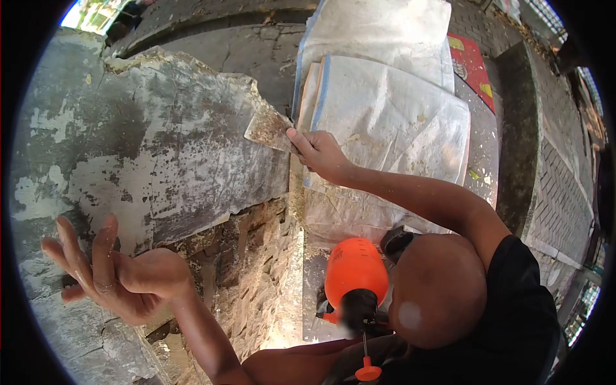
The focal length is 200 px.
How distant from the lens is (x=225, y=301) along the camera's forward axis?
14.64 inches

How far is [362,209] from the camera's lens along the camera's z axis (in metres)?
0.533

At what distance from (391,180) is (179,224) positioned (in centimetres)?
30.0

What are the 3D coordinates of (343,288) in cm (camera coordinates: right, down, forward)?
(5.9, 17.8, 33.7)

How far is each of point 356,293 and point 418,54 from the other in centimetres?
66.0

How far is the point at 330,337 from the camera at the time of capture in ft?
1.879

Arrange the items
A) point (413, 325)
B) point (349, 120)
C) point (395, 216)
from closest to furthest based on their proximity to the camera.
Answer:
point (413, 325) < point (349, 120) < point (395, 216)

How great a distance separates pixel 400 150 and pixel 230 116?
39.8 centimetres

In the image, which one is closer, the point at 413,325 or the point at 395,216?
the point at 413,325

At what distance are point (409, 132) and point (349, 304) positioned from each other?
410 mm

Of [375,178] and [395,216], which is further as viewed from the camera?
[395,216]

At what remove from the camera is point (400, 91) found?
16.54 inches

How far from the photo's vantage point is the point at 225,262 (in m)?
0.354

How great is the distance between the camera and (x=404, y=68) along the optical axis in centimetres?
44.0

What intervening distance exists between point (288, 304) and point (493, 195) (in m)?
1.404

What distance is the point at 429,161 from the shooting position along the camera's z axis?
454 mm

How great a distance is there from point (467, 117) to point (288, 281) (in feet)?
4.389

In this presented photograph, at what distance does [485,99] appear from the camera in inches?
15.91

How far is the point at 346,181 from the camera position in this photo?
33.3 centimetres

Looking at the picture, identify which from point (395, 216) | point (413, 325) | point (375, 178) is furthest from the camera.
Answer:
point (395, 216)

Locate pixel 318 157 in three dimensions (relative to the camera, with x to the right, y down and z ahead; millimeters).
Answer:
(12, -60, 331)

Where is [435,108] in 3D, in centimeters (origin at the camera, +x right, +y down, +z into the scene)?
(32.3, -22.1, 40.7)
